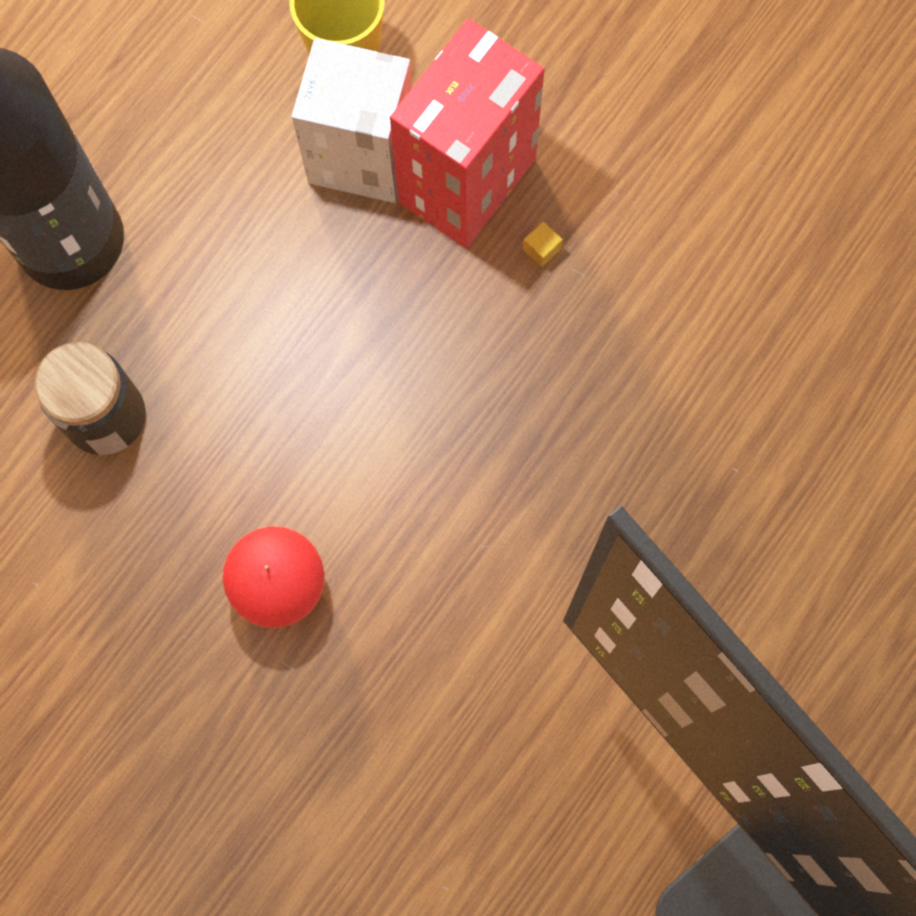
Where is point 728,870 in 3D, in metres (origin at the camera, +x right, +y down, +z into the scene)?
(0.194, 0.296, 1.143)

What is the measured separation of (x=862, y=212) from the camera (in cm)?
126.9

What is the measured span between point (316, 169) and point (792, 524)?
0.458 m

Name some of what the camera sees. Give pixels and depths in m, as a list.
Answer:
- jar (90, 398): 1.136 m
- box (467, 132): 1.117 m

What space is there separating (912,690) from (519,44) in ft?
1.963

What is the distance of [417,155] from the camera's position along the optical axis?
1.152 meters

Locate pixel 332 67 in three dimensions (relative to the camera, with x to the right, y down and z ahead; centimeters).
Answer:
(-9.2, -28.6, 116.9)

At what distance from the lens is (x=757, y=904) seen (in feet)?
3.732

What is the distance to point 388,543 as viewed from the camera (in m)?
1.210

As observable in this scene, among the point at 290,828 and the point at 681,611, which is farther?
the point at 290,828

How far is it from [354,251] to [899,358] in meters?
0.434

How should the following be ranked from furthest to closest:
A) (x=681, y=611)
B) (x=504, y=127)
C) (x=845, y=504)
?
(x=845, y=504) → (x=504, y=127) → (x=681, y=611)

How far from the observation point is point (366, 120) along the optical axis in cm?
115.9

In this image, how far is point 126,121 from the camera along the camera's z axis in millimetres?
1292

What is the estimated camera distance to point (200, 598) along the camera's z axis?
1.201 metres

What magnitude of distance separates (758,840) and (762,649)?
0.195m

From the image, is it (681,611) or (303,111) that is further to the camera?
(303,111)

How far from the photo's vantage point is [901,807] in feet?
3.813
